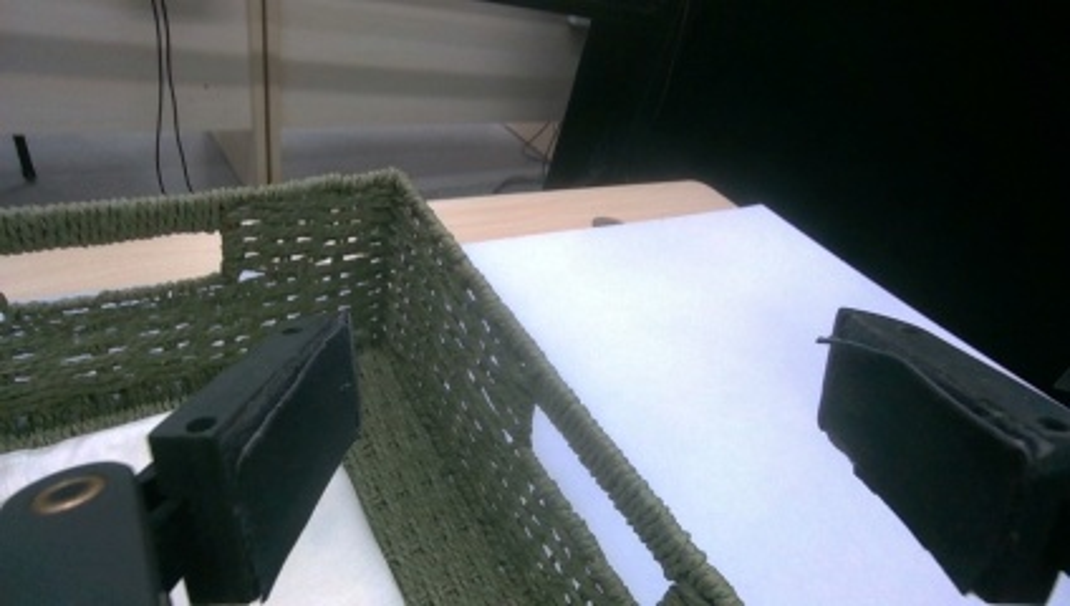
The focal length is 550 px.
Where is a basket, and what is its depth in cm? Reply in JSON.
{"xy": [339, 243], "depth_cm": 29.2}
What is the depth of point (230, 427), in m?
0.063
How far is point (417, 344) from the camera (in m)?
0.303
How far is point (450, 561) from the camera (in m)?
0.251
